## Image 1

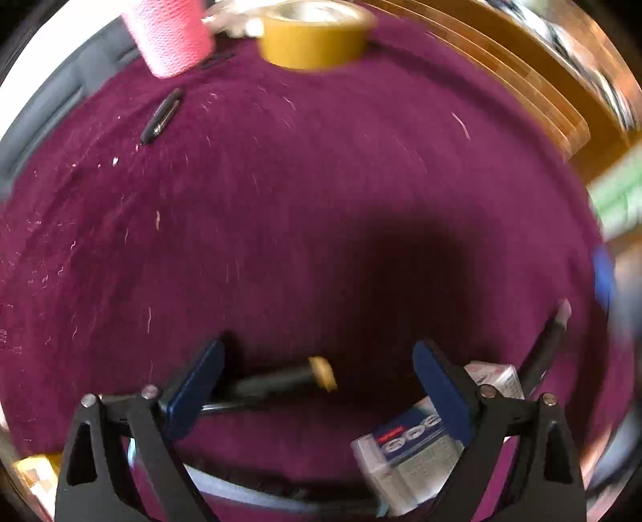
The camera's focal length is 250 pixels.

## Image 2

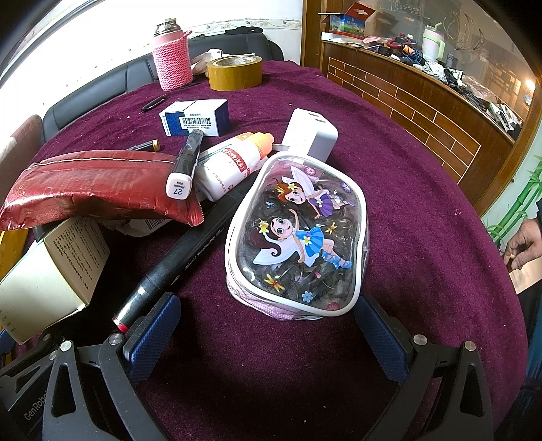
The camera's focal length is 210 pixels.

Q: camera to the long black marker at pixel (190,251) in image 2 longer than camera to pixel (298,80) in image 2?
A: No.
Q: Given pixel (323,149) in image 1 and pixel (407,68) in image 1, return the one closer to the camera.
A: Pixel (323,149) in image 1.
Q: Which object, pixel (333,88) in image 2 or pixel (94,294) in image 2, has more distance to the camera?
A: Pixel (333,88) in image 2.
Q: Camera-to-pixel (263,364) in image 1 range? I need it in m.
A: About 0.126 m.
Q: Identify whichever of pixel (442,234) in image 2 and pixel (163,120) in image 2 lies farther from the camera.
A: Pixel (163,120) in image 2.
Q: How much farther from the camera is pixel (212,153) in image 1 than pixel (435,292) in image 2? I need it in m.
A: 0.052 m.
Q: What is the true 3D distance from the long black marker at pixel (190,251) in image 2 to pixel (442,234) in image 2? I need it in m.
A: About 0.198 m.
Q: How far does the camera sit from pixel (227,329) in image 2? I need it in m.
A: About 0.103 m.
